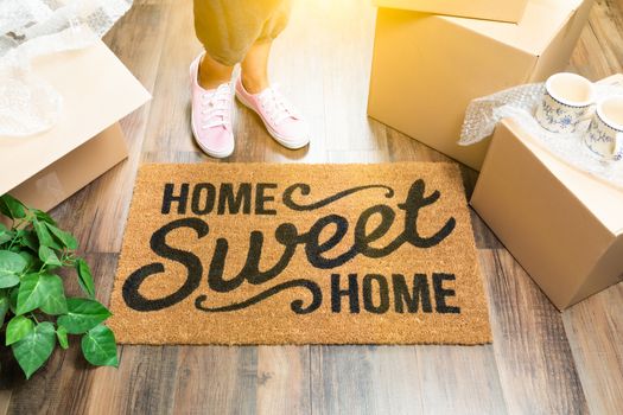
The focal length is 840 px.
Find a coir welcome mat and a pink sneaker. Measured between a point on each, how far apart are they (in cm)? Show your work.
Coir welcome mat: pixel (299, 256), depth ~ 169.5 cm
Pink sneaker: pixel (211, 115), depth ~ 187.4 cm
Gap in the image plane ~ 36.2 cm
Depth gap = 187.4 - 169.5 = 17.9 cm
Total distance = sqrt(gap in the image plane**2 + depth gap**2) = sqrt(36.2**2 + 17.9**2) = 40.4 cm
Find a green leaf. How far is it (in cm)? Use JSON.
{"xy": [35, 348], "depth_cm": 149.0}
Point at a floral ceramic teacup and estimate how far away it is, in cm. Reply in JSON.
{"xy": [565, 102], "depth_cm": 153.1}
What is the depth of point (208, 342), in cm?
159.3
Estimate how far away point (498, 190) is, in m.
1.678
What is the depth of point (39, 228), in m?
1.513
